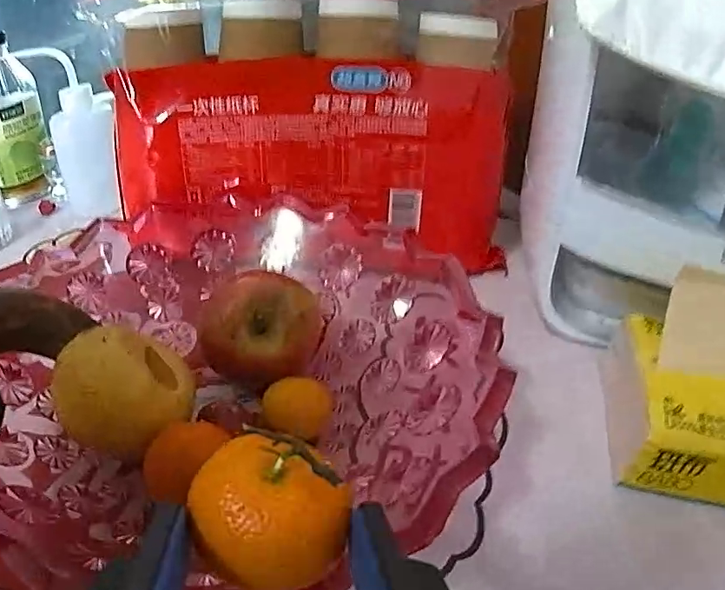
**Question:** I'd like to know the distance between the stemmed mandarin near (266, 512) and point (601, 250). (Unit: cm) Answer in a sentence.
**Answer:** It's about 26.0 cm.

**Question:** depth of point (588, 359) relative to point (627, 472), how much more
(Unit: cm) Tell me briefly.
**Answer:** 9.2 cm more distance.

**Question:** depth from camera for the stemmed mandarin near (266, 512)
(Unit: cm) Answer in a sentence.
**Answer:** I'd say 10.3 cm.

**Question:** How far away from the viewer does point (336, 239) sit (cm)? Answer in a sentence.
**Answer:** It's roughly 32.7 cm from the lens.

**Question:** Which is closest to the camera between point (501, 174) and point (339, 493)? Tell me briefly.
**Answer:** Should be point (339, 493).

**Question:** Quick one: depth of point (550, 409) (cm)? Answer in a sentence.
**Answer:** That's 29.8 cm.

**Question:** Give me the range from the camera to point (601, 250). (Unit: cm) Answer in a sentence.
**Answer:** It's about 29.2 cm away.

